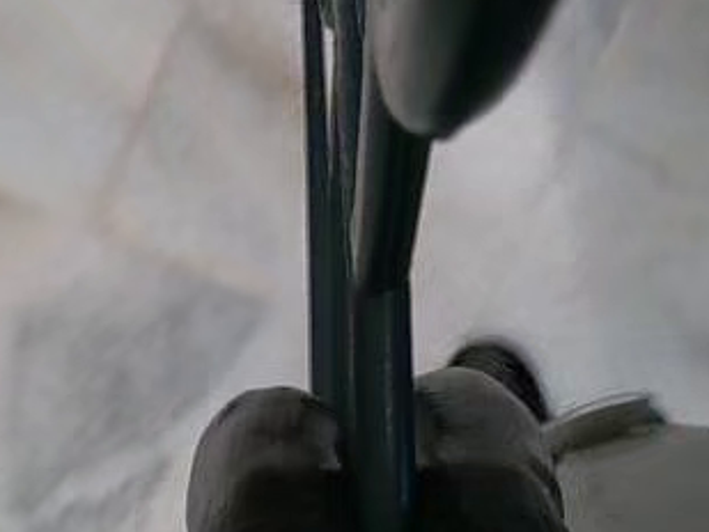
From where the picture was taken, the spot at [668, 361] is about 0.657 m away.
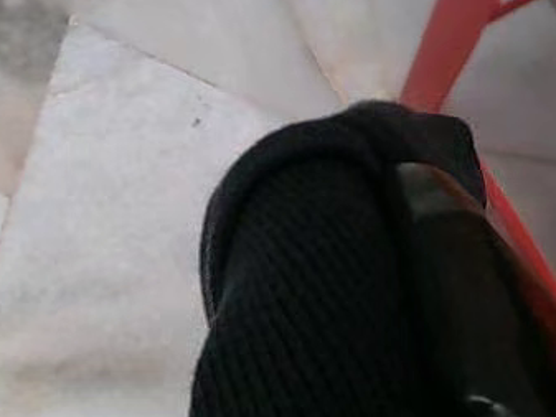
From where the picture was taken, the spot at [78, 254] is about 0.745 m away.
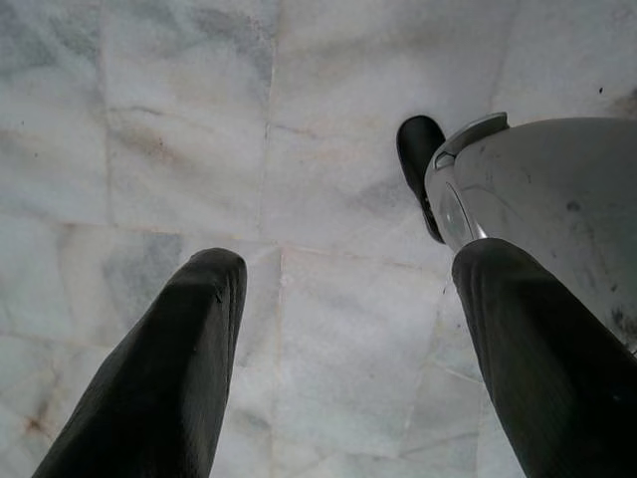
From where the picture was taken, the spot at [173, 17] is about 0.602 m away.
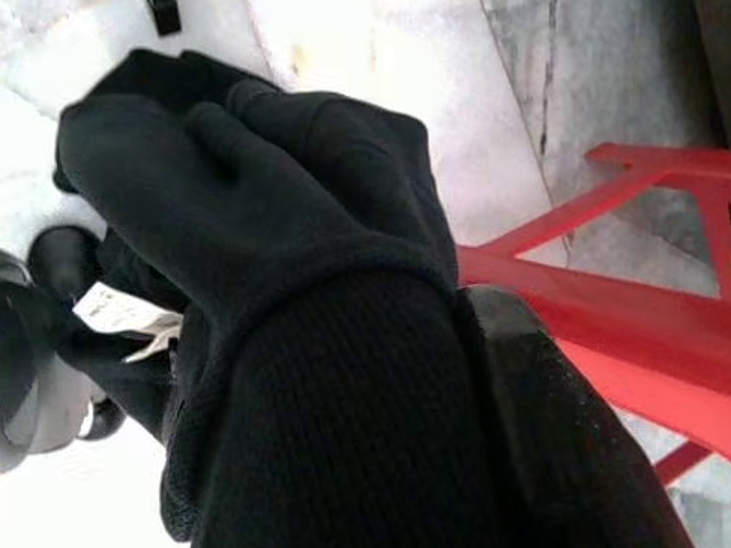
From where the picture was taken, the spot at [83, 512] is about 0.614 m away.
